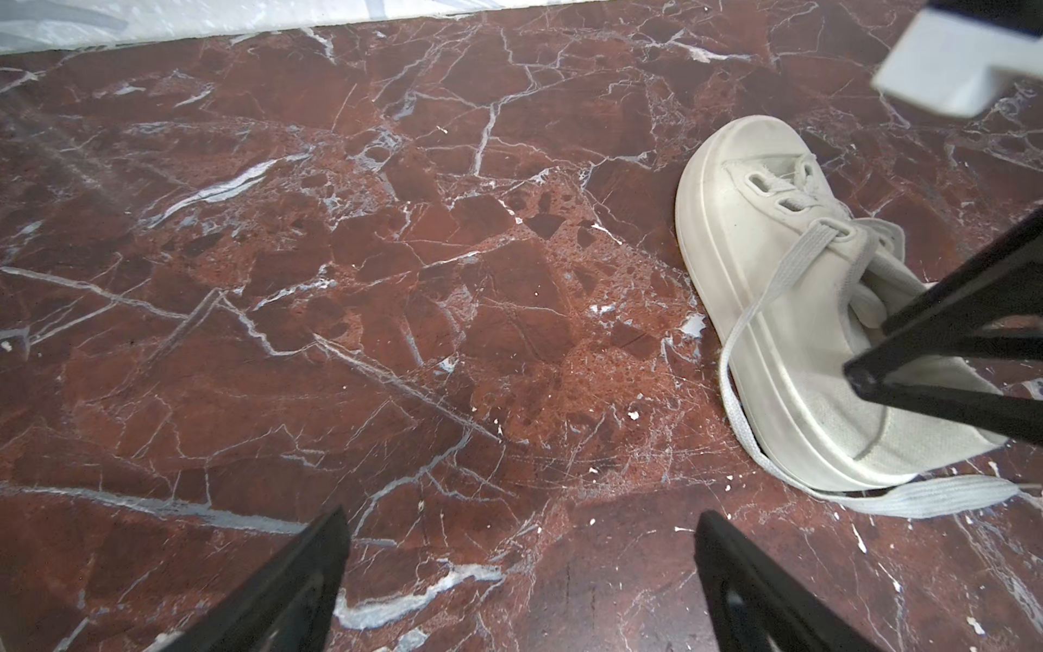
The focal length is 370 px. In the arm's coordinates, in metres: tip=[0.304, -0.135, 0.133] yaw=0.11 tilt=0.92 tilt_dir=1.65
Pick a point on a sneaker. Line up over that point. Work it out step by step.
Sneaker: at (750, 254)
Going straight down, the gripper lands at: (505, 525)
Error right in the picture ≈ 0.153 m
Error up in the picture ≈ 0.143 m
Picture right, in the arm's axes = (cos(yaw), sin(yaw)) = (cos(0.11), sin(0.11)) = (0.994, 0.110)
Picture up, in the arm's axes = (-sin(yaw), cos(yaw)) = (-0.110, 0.994)
Move = error right × picture right + error up × picture up = 0.153 × (0.994, 0.110) + 0.143 × (-0.110, 0.994) = (0.136, 0.159) m
New position = tip + move = (0.304, -0.135) + (0.136, 0.159) = (0.440, 0.024) m
Length of the move = √(0.136² + 0.159²) = 0.209 m
Already lined up (within 0.02 m)? 0.209 ≥ 0.02, so no
